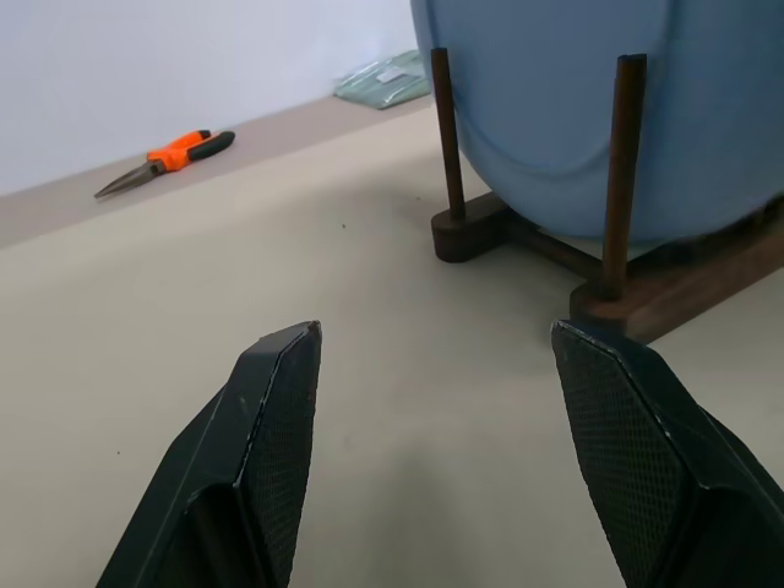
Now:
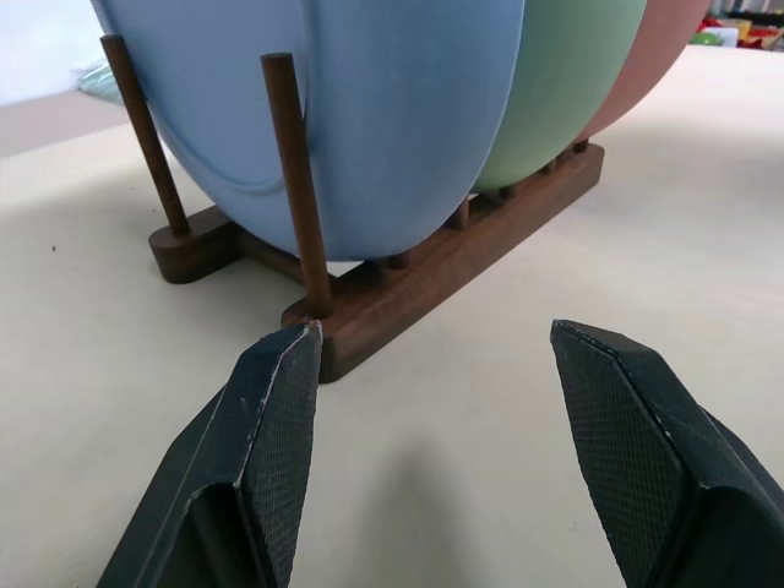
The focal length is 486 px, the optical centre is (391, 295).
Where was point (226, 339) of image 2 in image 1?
[504, 313]
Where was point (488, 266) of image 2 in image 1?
[778, 267]
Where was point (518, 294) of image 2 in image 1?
out of view
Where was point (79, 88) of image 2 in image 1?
[334, 94]
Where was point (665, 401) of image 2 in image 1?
on the gripper
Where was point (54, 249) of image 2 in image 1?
[343, 227]
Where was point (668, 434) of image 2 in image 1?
on the gripper
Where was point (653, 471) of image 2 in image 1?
on the gripper
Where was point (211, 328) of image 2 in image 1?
[488, 303]
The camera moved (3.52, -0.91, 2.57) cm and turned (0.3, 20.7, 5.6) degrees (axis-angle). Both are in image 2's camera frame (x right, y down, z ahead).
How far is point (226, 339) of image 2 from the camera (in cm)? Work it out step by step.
Match in image 1: (504, 313)
Lens distortion: small
Corrected for the turn = (504, 313) rotated by (-0.3, -20.7, -5.6) degrees = (328, 313)
Shift in x = 328 − 226 = 102 px
Pixels from centre = 328 − 391 = -63 px
Depth = (focal length × move right − pixels from centre × move ahead) / shift = (486 × 3.52 − (-63) × 2.57) / 102 = (1710.72 − (-161.91)) / 102 = 1872.63 / 102 = 18.4 cm
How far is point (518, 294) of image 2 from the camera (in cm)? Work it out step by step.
Match in image 1: out of view, so can't triangulate
Estimated depth ≈ 19.6 cm
